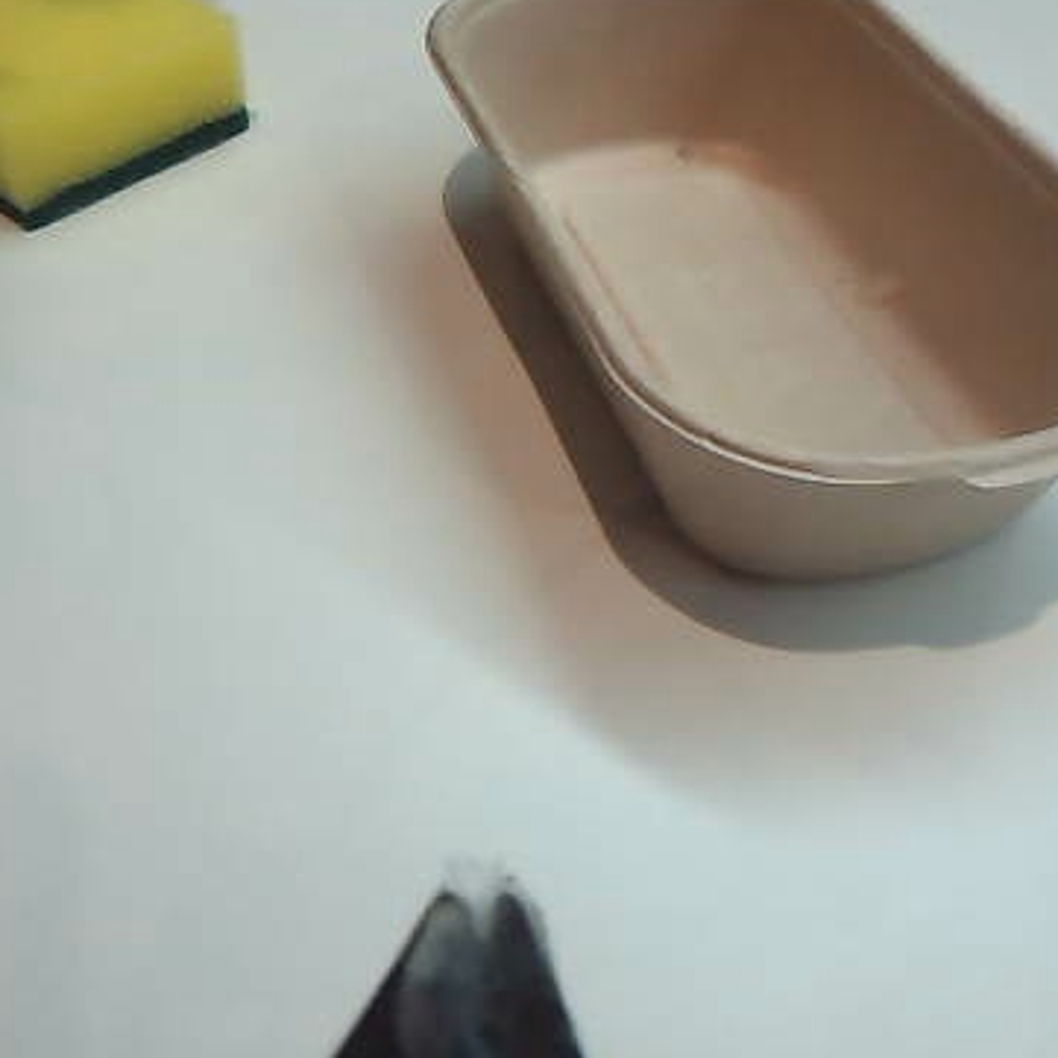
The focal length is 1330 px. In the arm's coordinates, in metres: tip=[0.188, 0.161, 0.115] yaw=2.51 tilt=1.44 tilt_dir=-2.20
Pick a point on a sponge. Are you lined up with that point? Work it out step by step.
Sponge: at (7, 36)
Where the gripper would land if lowered straight down: below the picture
Error right in the picture ~ -0.139 m
Error up in the picture ~ 0.255 m
Picture right, in the arm's axes = (cos(yaw), sin(yaw)) = (cos(2.51), sin(2.51)) = (-0.807, 0.590)
Picture up, in the arm's axes = (-sin(yaw), cos(yaw)) = (-0.590, -0.807)
Move = error right * picture right + error up * picture up = -0.139 * (-0.807, 0.590) + 0.255 * (-0.590, -0.807) = (-0.038, -0.288) m
New position = tip + move = (0.188, 0.161) + (-0.038, -0.288) = (0.150, -0.127) m
Distance to move = sqrt((-0.038)**2 + (-0.288)**2) = 0.290 m
Lined up (within 0.02 m)? 0.290 >= 0.02, so no
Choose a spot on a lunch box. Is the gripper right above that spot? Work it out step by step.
Lunch box: at (813, 508)
Where the gripper would land if lowered straight down: below the picture
Error right in the picture ~ 0.044 m
Error up in the picture ~ 0.110 m
Picture right, in the arm's axes = (cos(yaw), sin(yaw)) = (cos(2.51), sin(2.51)) = (-0.807, 0.590)
Picture up, in the arm's axes = (-sin(yaw), cos(yaw)) = (-0.590, -0.807)
Move = error right * picture right + error up * picture up = 0.044 * (-0.807, 0.590) + 0.110 * (-0.590, -0.807) = (-0.100, -0.063) m
New position = tip + move = (0.188, 0.161) + (-0.100, -0.063) = (0.088, 0.098) m
Distance to move = sqrt((-0.100)**2 + (-0.063)**2) = 0.118 m
Lined up (within 0.02 m)? 0.118 >= 0.02, so no
